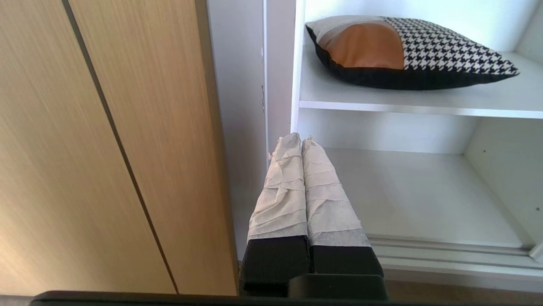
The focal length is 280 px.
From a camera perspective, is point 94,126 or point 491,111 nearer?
point 94,126

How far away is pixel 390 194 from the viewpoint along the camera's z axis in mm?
1020

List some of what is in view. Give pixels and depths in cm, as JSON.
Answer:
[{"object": "wooden door", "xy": [106, 149], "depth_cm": 46.5}]

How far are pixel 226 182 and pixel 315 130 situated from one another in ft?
2.450

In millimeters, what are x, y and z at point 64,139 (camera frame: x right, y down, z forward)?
(-344, -26, 455)

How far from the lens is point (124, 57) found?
368 millimetres

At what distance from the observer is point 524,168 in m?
0.875

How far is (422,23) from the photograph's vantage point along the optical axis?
776mm

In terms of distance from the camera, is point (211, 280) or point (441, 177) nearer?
point (211, 280)

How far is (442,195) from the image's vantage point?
3.335 feet

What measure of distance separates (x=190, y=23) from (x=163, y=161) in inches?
9.28

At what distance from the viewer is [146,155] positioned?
469 mm

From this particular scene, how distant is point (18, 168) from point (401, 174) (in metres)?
1.156

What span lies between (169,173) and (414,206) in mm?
847

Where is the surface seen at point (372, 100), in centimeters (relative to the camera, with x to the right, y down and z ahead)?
(23.3, -12.9, 64.6)

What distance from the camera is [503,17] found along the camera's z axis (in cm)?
90.4

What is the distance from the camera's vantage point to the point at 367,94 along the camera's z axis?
66.0 cm
